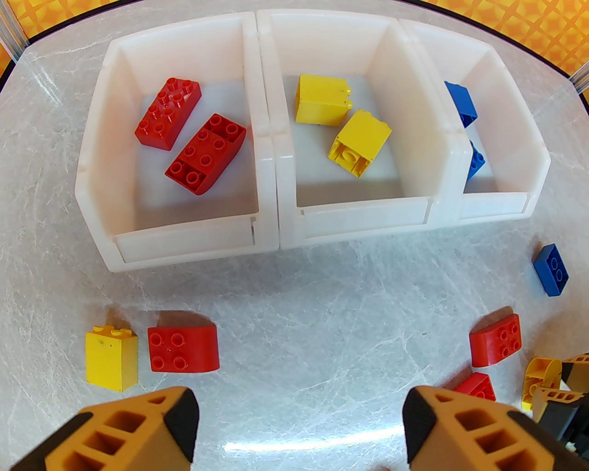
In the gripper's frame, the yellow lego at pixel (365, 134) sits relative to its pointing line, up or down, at 2.3 in up.
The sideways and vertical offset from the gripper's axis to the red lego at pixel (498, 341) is 7.3 in right and 3.4 in down.
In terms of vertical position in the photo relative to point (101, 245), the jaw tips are further down.
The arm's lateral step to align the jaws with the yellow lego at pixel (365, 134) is 2.6 in right.
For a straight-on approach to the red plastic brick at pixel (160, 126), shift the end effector 3.7 in left and 2.7 in up.
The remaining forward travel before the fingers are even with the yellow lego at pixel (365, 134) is 6.5 in.
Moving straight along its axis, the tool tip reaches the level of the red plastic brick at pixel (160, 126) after 7.1 in.
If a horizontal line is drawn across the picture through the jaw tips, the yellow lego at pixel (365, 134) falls above it.
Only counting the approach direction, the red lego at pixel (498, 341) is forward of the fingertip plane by 3.2 in.
